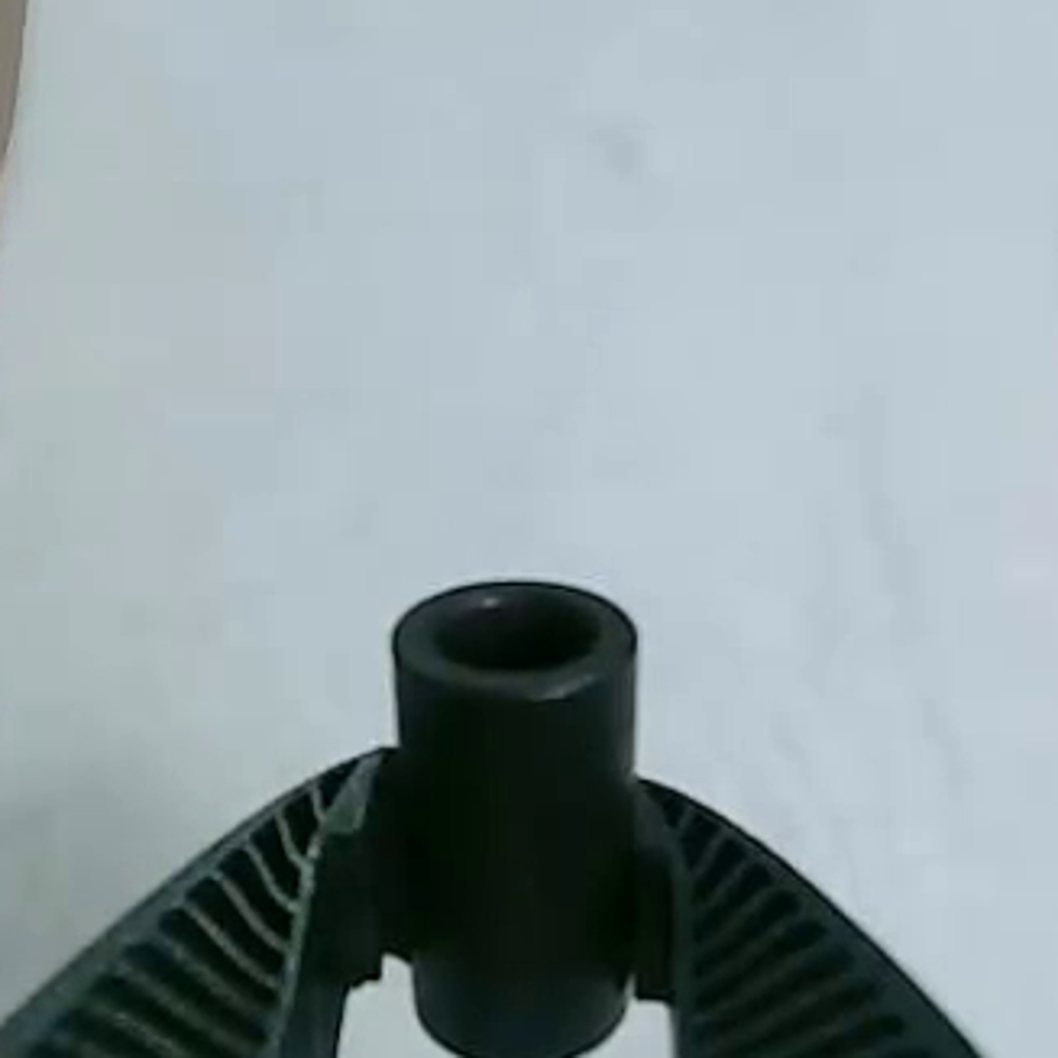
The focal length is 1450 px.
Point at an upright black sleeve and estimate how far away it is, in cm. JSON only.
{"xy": [516, 690], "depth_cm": 11.6}
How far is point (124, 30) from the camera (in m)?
0.30
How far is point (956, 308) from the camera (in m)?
0.28
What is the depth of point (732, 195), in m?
0.29
